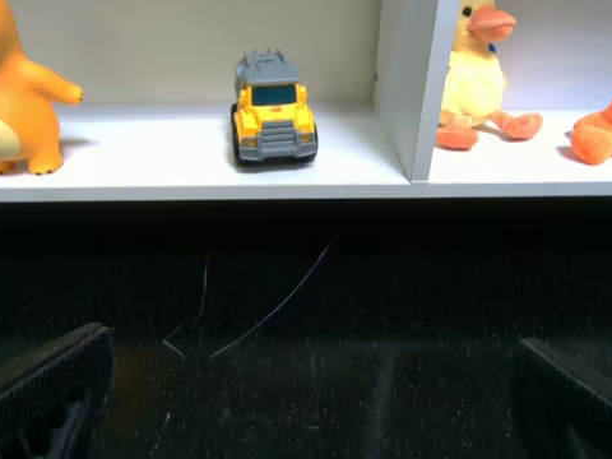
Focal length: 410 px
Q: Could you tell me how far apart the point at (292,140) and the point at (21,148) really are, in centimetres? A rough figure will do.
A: 20
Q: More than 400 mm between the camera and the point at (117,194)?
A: no
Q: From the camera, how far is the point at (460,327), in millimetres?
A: 305
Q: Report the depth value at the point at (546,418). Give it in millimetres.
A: 83
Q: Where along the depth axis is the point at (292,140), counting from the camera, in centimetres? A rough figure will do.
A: 29
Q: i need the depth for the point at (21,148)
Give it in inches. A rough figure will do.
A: 11
